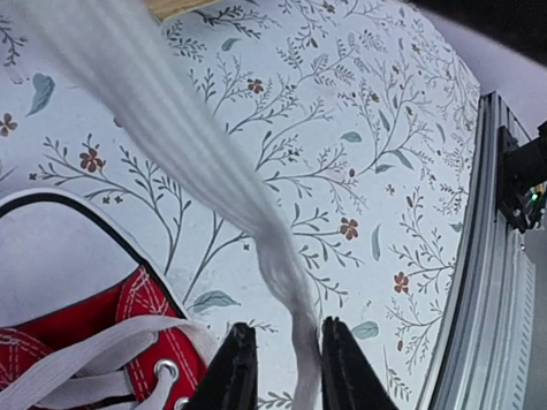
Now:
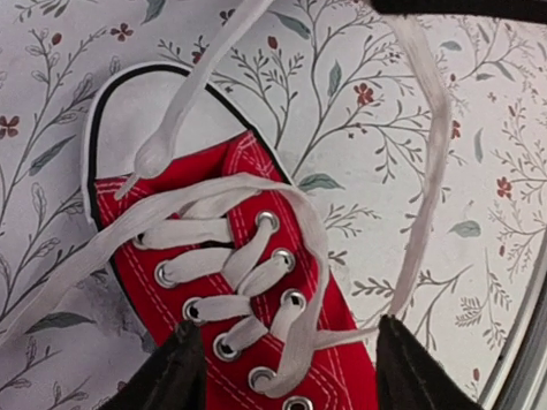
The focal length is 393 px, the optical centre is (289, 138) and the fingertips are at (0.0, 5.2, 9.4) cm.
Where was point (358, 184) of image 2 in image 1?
[254, 299]
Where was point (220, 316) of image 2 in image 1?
out of view
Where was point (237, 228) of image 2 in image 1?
[137, 381]
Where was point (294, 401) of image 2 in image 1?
out of view
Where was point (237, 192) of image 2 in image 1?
[133, 341]
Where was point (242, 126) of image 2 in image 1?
[134, 262]
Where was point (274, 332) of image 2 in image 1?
out of view
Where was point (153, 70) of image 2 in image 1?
[36, 201]
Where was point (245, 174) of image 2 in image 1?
[140, 317]
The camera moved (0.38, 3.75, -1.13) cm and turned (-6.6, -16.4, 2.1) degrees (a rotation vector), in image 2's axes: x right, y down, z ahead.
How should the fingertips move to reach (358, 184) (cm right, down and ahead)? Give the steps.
Match in image 1: (254, 299)
Lens distortion: too large to triangulate
Depth by eye ≈ 22.0 cm
Right of the camera = (x − centre x) × depth / focal length = (358 − 289) × 22.0 / 393 = 3.9 cm
Down from the camera = (y − centre y) × depth / focal length = (184 − 138) × 22.0 / 393 = 2.6 cm
From the fingertips = (right, down, depth) − fingertips = (3.9, 2.6, 22.0) − (0.0, 5.2, 9.4) = (3.9, -2.6, 12.6) cm
Between the fingers? no
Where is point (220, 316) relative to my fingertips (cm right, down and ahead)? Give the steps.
Match in image 1: out of view, so can't triangulate
Depth by eye ≈ 11.8 cm
Right of the camera ≈ -2.2 cm
Down from the camera ≈ 5.8 cm
From the fingertips = (right, down, depth) − fingertips = (-2.2, 5.8, 11.8) − (0.0, 5.2, 9.4) = (-2.2, 0.6, 2.4) cm
Between the fingers? no
